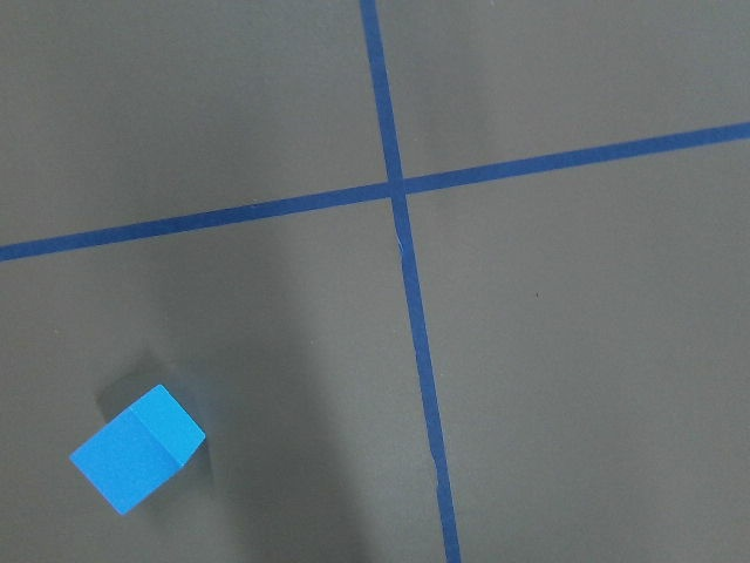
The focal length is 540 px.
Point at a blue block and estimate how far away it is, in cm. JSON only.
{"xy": [152, 439], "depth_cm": 32.3}
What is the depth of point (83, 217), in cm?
36.0
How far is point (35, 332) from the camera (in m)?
0.37
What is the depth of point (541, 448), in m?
0.38
